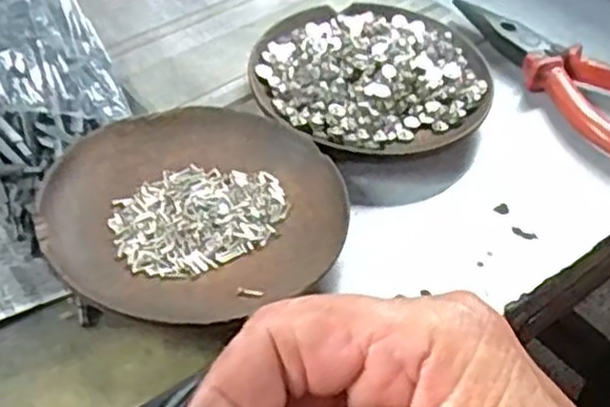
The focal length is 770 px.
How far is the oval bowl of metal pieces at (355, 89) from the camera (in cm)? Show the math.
Edges: (247, 67), (493, 90)
Physical span ~ 11.9 cm
Span in pixels = sqrt((493 - 247)**2 + (90 - 67)**2) = 247 px
Distance = focal length * physical span / span in pixels = 770 * 11.9 / 247 = 37.1 cm
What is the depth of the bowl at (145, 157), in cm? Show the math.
Edges: (33, 215), (349, 215)
Physical span ~ 12.4 cm
Span in pixels = 349 - 33 = 316 px
Distance = focal length * physical span / span in pixels = 770 * 12.4 / 316 = 30.2 cm
